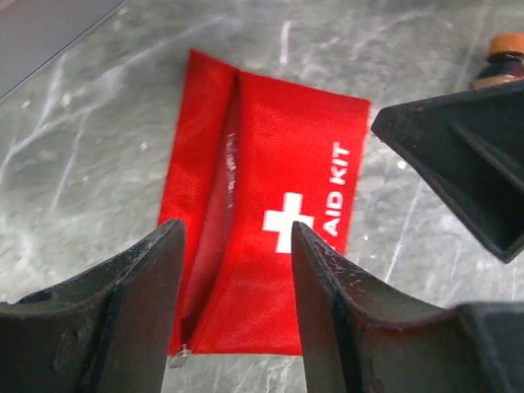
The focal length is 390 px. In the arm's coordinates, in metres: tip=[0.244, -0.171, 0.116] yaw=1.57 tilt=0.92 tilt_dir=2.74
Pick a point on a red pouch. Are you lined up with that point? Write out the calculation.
Red pouch: at (266, 157)
Spot straight below the gripper: (186, 209)
Gap right in the image ~ 0.041 m
Gap up in the image ~ 0.031 m
Image right, in the arm's axes = (cos(yaw), sin(yaw)) = (cos(1.57), sin(1.57)) = (0.001, 1.000)
Image up, in the arm's axes = (-sin(yaw), cos(yaw)) = (-1.000, 0.001)
Move = gap right * image right + gap up * image up = 0.041 * (0.001, 1.000) + 0.031 * (-1.000, 0.001) = (-0.031, 0.041) m
New position = tip + move = (0.244, -0.171) + (-0.031, 0.041) = (0.213, -0.130) m
Length of the move = sqrt((-0.031)**2 + 0.041**2) = 0.051 m
Lined up (within 0.02 m)? 0.051 >= 0.02, so no
